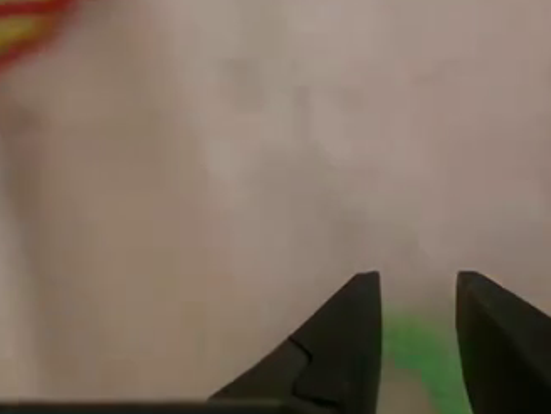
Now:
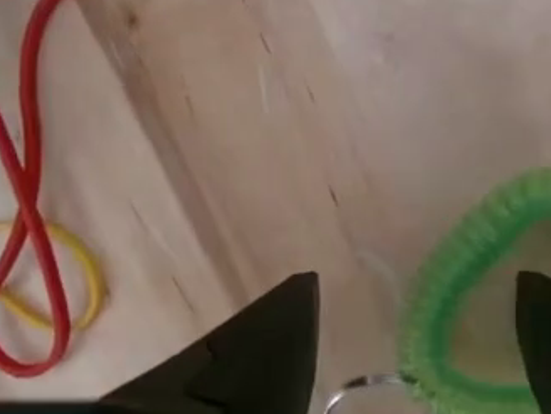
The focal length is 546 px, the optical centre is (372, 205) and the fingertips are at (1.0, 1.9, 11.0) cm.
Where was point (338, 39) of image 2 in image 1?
[220, 179]
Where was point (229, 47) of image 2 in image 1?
[120, 165]
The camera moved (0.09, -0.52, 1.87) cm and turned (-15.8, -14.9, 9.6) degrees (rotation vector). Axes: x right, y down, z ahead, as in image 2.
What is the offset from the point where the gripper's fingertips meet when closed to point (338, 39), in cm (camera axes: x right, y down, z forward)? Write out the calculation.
In image 1: (220, 179)
Lens distortion: small
With the camera's turn undone = (220, 179) rotated by (15.8, 14.9, -9.6) degrees = (347, 41)
Disparity in x = 347 − 338 = 9 px, too small to triangulate
Depth by eye ≈ 11.1 cm
Right of the camera = (x − centre x) × depth ÷ focal length = (338 − 372) × 11.1 ÷ 546 = -0.7 cm
Down from the camera = (y − centre y) × depth ÷ focal length = (39 − 205) × 11.1 ÷ 546 = -3.4 cm
From the fingertips = (right, down, depth) − fingertips = (-0.7, -3.4, 11.1) − (1.0, 1.9, 11.0) = (-1.7, -5.3, 0.1) cm
Would closing now pinch that exact spot? no
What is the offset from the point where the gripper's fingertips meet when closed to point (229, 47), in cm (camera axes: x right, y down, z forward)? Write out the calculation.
In image 1: (120, 165)
Lens distortion: small
With the camera's turn undone = (120, 165) rotated by (15.8, 14.9, -9.6) degrees = (254, 47)
Disparity in x = 254 − 229 = 25 px
Pixels from centre = 254 − 372 = -118 px
Depth = (focal length × move right − pixels from centre × move ahead) ÷ disparity = (546 × 0.09 − (-118) × 1.87) ÷ 25 = (49.14 − (-220.66)) ÷ 25 = 269.8 ÷ 25 = 10.8 cm
Right of the camera = (x − centre x) × depth ÷ focal length = (229 − 372) × 10.8 ÷ 546 = -2.8 cm
Down from the camera = (y − centre y) × depth ÷ focal length = (47 − 205) × 10.8 ÷ 546 = -3.1 cm
From the fingertips = (right, down, depth) − fingertips = (-2.8, -3.1, 10.8) − (1.0, 1.9, 11.0) = (-3.8, -5.0, -0.2) cm
Would closing now pinch that exact spot? no
